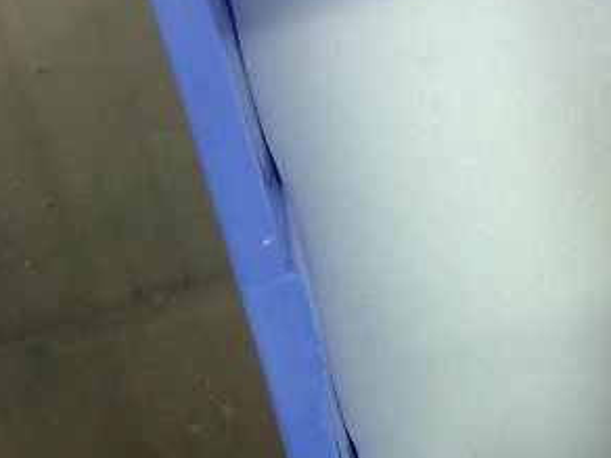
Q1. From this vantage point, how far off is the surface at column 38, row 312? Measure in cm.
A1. Approximately 35.4 cm.

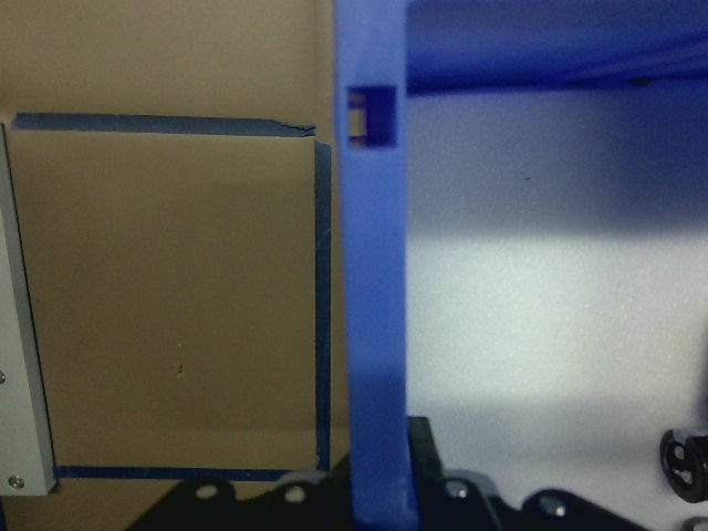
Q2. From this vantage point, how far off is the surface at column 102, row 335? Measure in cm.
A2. Approximately 33.5 cm.

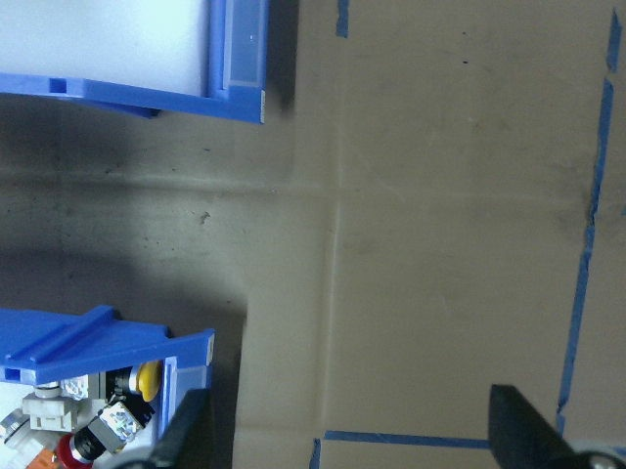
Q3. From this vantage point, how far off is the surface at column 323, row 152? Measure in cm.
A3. Approximately 40.8 cm.

